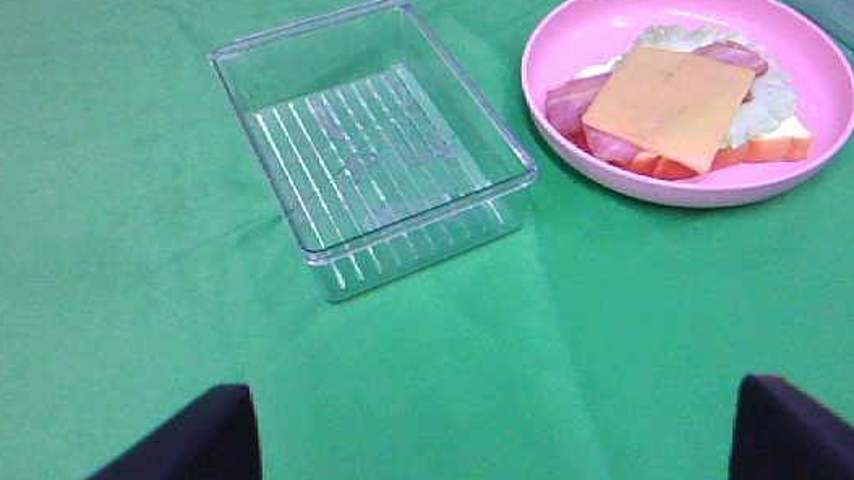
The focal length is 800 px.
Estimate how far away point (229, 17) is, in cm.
60.8
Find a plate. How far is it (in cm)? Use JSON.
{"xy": [595, 26], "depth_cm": 57.3}
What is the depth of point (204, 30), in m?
0.597
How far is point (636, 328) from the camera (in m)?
0.423
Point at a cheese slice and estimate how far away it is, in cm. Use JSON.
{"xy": [670, 102], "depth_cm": 49.3}
